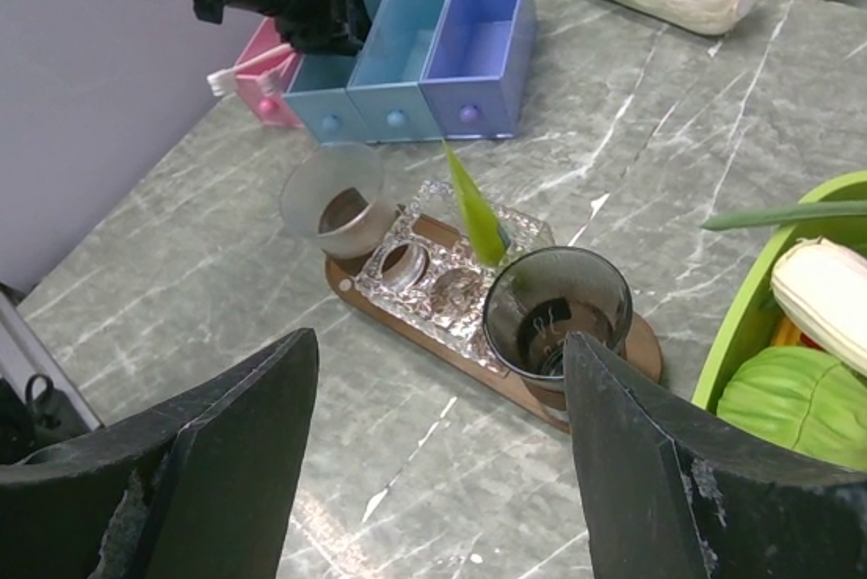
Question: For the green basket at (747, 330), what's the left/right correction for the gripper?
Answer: Right 17.9 cm

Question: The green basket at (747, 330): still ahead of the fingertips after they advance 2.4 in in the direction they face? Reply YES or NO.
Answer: YES

